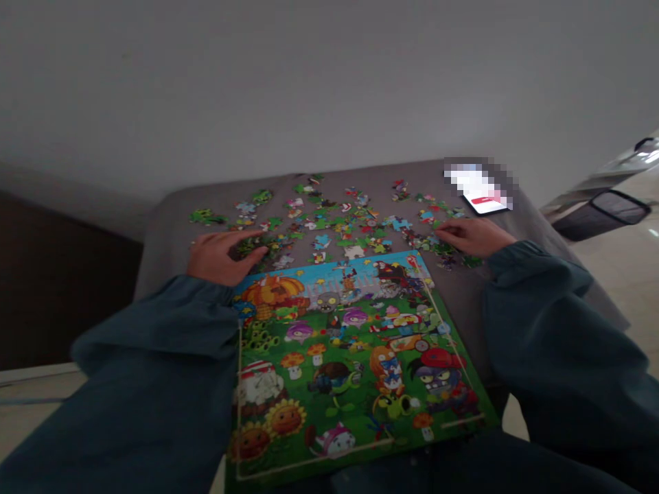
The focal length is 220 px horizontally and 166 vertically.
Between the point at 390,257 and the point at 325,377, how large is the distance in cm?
23.1

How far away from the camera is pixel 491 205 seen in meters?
0.363

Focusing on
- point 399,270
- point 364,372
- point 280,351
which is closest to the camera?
point 364,372

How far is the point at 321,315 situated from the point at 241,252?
189 mm

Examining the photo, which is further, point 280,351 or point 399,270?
point 399,270

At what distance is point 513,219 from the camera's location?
0.354 metres

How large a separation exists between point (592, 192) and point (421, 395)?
4.861ft

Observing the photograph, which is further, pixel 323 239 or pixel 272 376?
pixel 323 239

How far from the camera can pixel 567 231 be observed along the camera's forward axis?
0.991 metres

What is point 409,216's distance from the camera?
38.8cm

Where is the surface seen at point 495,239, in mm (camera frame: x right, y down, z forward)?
(226, -13, 267)

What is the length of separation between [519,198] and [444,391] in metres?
0.436

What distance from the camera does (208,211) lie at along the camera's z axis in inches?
17.09

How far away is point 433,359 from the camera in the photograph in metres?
0.265

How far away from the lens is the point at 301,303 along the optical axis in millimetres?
331

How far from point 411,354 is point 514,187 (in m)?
0.430

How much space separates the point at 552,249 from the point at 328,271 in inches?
15.00

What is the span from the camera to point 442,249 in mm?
349

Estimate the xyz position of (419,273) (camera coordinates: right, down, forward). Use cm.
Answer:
(14.3, 5.7, 33.1)

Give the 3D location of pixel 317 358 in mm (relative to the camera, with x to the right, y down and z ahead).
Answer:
(-14, 190, 287)

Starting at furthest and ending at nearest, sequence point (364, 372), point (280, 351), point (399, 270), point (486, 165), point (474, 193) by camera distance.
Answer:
point (486, 165)
point (474, 193)
point (399, 270)
point (280, 351)
point (364, 372)

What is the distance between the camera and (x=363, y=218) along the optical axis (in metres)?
0.398
